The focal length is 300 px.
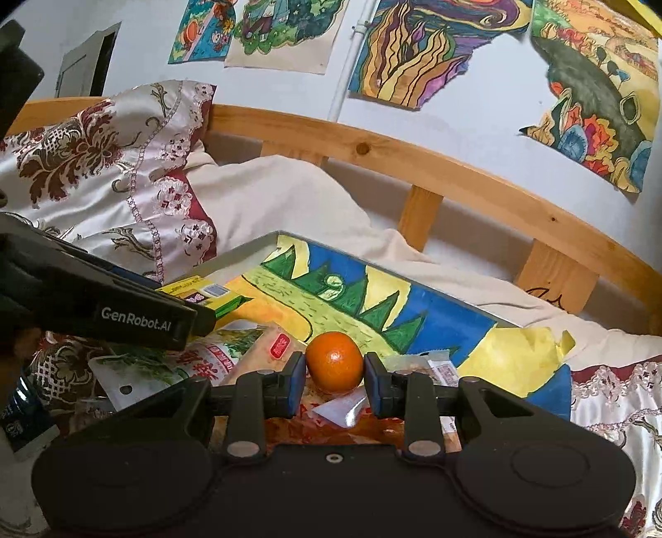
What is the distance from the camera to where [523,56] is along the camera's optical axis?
1.034ft

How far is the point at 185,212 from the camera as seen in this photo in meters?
0.34

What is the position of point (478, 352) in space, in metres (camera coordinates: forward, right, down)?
(0.281, 0.145, 0.067)

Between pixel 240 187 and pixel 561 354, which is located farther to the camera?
pixel 240 187

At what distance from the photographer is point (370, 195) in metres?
0.44

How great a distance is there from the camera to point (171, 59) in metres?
0.58

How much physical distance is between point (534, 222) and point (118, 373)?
46.3cm

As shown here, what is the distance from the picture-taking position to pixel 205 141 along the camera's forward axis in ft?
1.75

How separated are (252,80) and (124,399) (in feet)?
2.03

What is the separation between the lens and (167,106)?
37.5cm

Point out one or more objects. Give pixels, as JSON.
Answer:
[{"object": "dark blue packet", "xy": [20, 409]}]

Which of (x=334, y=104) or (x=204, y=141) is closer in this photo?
(x=334, y=104)

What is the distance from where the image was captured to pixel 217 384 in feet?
0.57

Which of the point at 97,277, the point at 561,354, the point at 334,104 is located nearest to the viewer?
the point at 97,277

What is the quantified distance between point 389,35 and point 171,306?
21.16 inches

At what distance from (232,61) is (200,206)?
42.5 cm

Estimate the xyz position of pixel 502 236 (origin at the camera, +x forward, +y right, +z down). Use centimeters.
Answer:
(38.7, 23.7, -7.0)

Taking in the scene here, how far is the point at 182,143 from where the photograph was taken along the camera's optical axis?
1.423 feet
